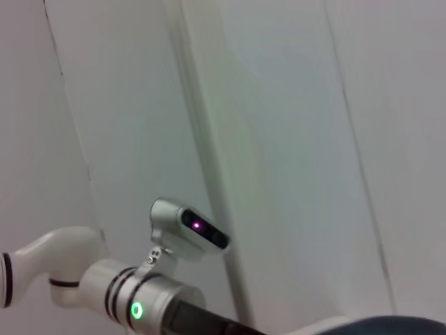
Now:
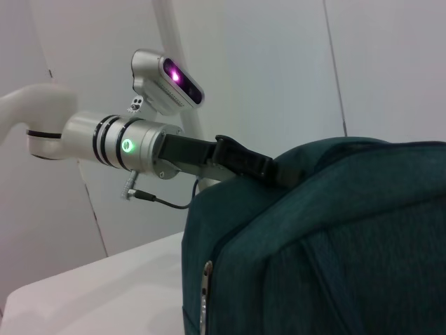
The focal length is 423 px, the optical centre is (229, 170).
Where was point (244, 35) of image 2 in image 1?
[275, 150]
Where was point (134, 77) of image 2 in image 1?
[153, 227]
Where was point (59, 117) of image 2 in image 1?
[79, 262]
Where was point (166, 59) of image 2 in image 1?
[185, 210]
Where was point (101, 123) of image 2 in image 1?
[118, 277]
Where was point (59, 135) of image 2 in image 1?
[77, 283]
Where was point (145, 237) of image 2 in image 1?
out of view
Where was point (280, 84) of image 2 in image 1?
[312, 203]
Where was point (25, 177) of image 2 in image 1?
hidden
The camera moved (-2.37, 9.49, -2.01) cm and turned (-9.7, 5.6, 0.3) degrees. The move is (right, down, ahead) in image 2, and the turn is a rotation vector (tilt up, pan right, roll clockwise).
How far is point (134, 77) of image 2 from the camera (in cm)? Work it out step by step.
In image 1: (153, 227)
Lens distortion: small
With the camera's turn undone = (153, 227) rotated by (9.7, -5.6, -0.3) degrees = (110, 156)
Shift in y = 156 − 77 = 79 px
Pixels from centre = 156 − 170 = -14 px
Depth = (focal length × move down − pixels from centre × move ahead) / shift = (423 × 9.49 − (-14) × (-2.01)) / 79 = (4014.27 − 28.14) / 79 = 3986.13 / 79 = 50.5 cm
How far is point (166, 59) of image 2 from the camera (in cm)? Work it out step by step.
In image 1: (185, 210)
Lens distortion: small
With the camera's turn undone = (185, 210) rotated by (9.7, -5.6, -0.3) degrees = (143, 139)
Shift in y = 139 − 59 = 80 px
Pixels from centre = 139 − 170 = -31 px
Depth = (focal length × move down − pixels from centre × move ahead) / shift = (423 × 9.49 − (-31) × (-2.01)) / 80 = (4014.27 − 62.31) / 80 = 3951.96 / 80 = 49.4 cm
